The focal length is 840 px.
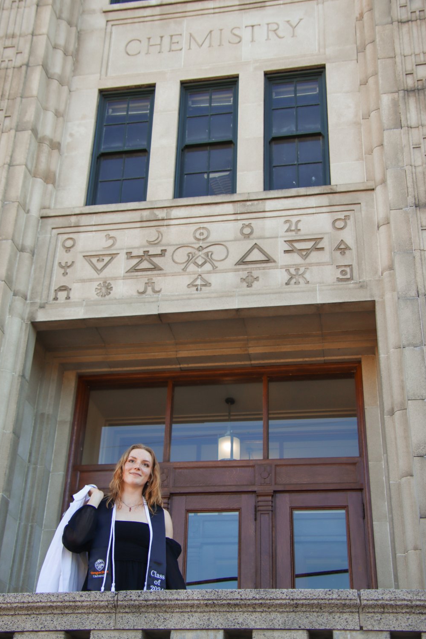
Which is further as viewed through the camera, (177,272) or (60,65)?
(60,65)

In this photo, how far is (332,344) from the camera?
1115 cm

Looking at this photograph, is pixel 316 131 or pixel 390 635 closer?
pixel 390 635

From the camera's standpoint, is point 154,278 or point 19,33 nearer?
point 154,278

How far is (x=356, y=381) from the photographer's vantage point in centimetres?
1130

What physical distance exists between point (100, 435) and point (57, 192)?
3559 millimetres

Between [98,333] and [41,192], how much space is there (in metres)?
2.27

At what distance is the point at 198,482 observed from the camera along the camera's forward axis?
35.5ft

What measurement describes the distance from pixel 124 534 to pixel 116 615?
0.92 metres

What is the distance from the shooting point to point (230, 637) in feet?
22.0

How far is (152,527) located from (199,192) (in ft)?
19.2

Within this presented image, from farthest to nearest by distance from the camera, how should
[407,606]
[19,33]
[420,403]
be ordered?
[19,33] → [420,403] → [407,606]

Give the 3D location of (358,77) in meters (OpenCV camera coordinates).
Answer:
(2.12, -3.52, 12.29)

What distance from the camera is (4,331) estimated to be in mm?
10753

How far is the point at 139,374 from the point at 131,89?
4556 mm

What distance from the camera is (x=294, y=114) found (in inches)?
492

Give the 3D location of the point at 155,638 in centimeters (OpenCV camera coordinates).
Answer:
(-46, 259, 684)

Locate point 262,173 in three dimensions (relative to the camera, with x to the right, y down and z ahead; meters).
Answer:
(0.69, -2.05, 11.80)

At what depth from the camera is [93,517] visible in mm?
7442

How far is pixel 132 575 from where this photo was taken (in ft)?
24.1

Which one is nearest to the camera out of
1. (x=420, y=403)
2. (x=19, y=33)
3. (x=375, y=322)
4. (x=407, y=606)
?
(x=407, y=606)

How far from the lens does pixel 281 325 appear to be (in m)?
10.9

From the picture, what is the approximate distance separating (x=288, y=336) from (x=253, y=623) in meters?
5.14
